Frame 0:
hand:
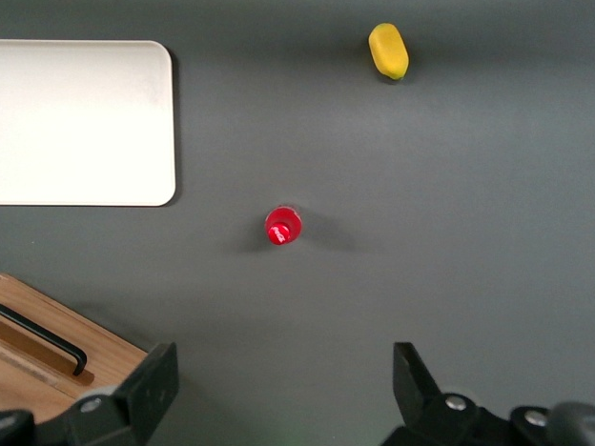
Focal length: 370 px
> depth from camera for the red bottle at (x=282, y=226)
In this image, the depth of the red bottle at (x=282, y=226) is roughly 458 millimetres.
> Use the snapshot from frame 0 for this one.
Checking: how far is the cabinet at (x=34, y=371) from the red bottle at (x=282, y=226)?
The distance separating the cabinet at (x=34, y=371) and the red bottle at (x=282, y=226) is roughly 402 millimetres.
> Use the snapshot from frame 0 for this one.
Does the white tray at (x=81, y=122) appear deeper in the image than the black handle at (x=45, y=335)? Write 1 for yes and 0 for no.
1
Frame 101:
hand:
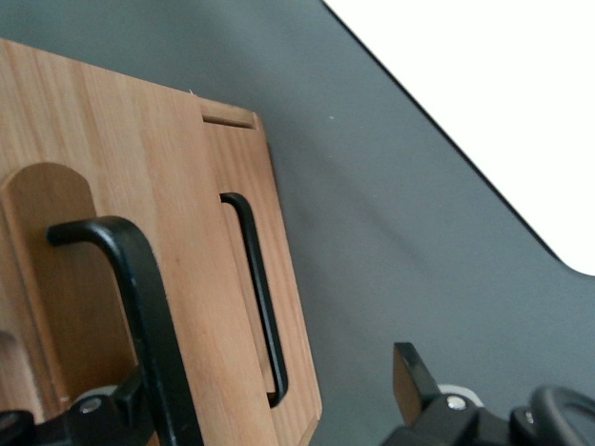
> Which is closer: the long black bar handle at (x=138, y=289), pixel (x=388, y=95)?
Of the long black bar handle at (x=138, y=289) and pixel (x=388, y=95), the shallower in depth is the long black bar handle at (x=138, y=289).
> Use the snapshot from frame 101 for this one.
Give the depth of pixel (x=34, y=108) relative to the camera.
Relative to the camera, pixel (x=34, y=108) sits at a depth of 144 millimetres.
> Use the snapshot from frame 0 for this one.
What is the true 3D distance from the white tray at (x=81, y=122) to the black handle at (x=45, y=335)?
The white tray at (x=81, y=122) and the black handle at (x=45, y=335) are 345 millimetres apart.
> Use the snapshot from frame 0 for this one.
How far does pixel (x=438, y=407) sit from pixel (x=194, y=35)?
distance from pixel (x=194, y=35) to pixel (x=438, y=407) is roughly 653 millimetres
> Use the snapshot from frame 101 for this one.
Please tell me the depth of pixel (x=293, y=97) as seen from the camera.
Measured from the camera, pixel (x=293, y=97) is 373 millimetres away.
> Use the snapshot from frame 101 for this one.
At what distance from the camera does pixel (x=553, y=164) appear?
The camera is separated from pixel (x=553, y=164) by 297 millimetres.
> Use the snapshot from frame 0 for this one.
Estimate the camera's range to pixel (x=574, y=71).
Pixel (x=574, y=71) sits 600 millimetres from the camera.
